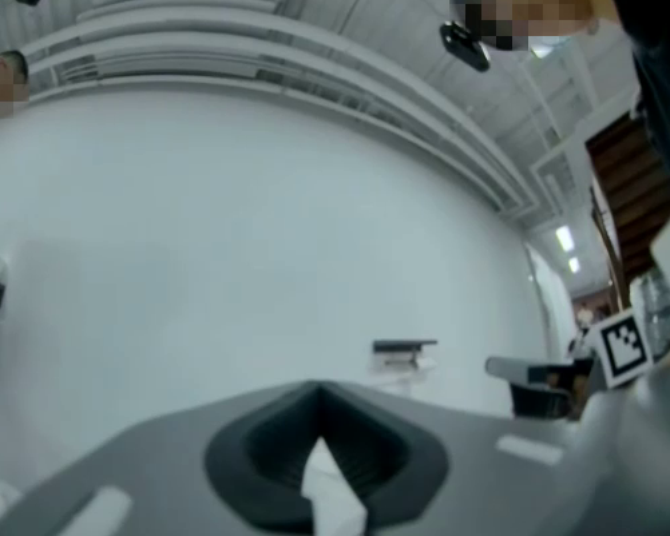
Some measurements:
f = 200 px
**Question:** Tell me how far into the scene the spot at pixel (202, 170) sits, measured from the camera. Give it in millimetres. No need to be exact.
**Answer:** 710 millimeters

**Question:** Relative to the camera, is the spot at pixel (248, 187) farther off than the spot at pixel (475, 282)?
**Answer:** no

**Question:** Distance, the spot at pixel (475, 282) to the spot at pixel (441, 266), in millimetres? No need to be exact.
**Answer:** 388 millimeters

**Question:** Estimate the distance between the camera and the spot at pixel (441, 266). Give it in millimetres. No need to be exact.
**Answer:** 1136 millimeters

